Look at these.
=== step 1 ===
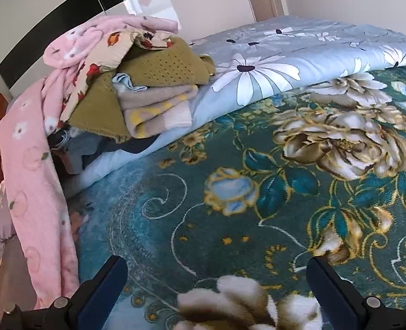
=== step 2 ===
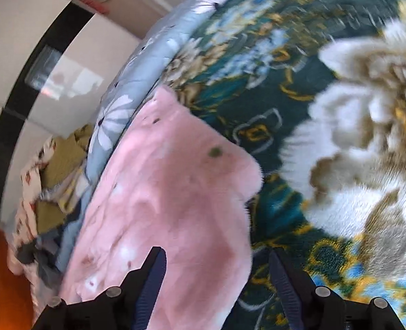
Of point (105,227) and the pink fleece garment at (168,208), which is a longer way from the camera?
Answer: point (105,227)
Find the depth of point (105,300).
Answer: roughly 63 mm
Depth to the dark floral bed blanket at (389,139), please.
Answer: roughly 97 mm
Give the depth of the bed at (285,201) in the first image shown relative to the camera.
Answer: roughly 225 mm
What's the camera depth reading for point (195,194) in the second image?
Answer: roughly 153 mm
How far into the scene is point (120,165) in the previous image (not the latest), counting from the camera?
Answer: roughly 408 mm
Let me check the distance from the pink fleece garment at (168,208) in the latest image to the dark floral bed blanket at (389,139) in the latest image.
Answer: roughly 173 mm
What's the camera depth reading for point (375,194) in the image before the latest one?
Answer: roughly 181 mm
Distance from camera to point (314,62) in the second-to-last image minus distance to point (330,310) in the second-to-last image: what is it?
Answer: roughly 311 mm
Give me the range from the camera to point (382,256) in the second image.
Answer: roughly 76 mm
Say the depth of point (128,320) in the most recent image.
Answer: roughly 58 mm
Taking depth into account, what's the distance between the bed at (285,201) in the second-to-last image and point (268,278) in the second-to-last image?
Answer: roughly 92 mm
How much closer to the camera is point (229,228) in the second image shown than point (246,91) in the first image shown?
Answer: 252 mm
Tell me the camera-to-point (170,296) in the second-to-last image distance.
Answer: roughly 192 mm
